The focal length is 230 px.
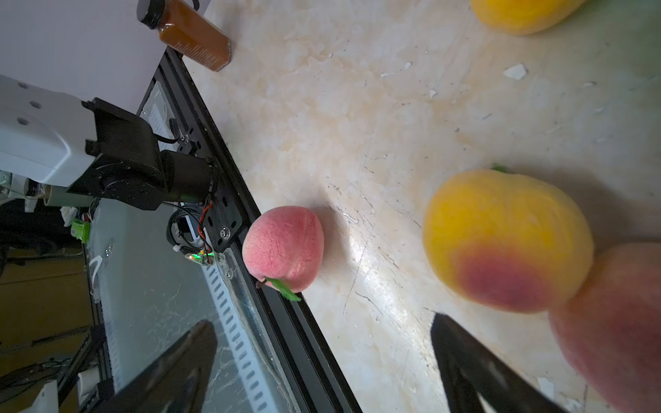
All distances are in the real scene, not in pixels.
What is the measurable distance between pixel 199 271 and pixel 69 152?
21.5cm

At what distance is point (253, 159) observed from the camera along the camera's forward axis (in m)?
0.312

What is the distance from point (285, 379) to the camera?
253 mm

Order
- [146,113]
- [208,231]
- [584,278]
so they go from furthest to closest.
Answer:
1. [146,113]
2. [208,231]
3. [584,278]

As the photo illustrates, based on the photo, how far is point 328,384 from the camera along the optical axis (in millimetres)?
230

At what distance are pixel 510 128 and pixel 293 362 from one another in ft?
0.945

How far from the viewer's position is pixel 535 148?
0.162 m

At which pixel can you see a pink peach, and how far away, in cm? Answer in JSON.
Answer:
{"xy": [284, 249], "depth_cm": 19.0}

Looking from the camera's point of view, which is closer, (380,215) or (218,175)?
(380,215)

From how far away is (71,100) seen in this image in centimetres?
20.0

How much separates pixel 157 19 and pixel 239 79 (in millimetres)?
107

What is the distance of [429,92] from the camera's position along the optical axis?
0.202 metres

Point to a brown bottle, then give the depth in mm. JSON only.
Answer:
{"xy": [189, 32], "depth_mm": 309}

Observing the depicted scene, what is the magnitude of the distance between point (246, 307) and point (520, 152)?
312 millimetres

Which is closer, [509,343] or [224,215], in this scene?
[509,343]

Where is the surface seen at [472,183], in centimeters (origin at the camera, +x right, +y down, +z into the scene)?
(8.2, -0.8, 12.7)

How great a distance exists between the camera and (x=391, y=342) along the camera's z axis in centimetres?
20.1

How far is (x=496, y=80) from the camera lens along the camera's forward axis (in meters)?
0.177

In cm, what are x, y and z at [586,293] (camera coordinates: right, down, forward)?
(12.8, 4.2, 11.2)
